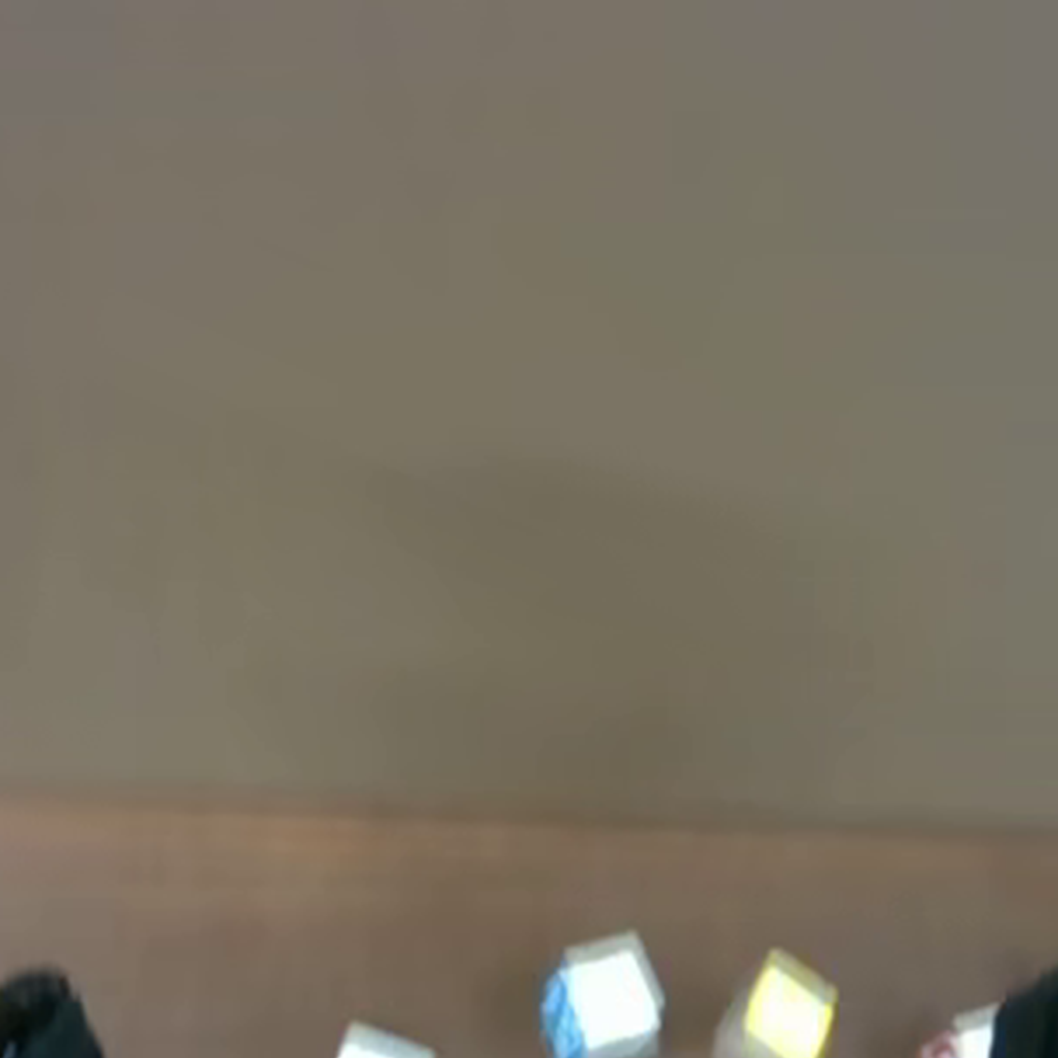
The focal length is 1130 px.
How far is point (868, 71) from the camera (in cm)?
23.6
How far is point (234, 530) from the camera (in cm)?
31.4
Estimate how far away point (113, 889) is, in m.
0.403
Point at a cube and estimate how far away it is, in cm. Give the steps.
Position in the image: (603, 990)
Opposite edges: (544, 1020), (657, 988)
Size in pixels = √((657 − 544)² + (1020 − 988)²) = 117 px
Physical size ≈ 4.2 cm
Depth = focal length × physical size ÷ size in pixels = 1130 × 4.2 ÷ 117 = 40.6 cm
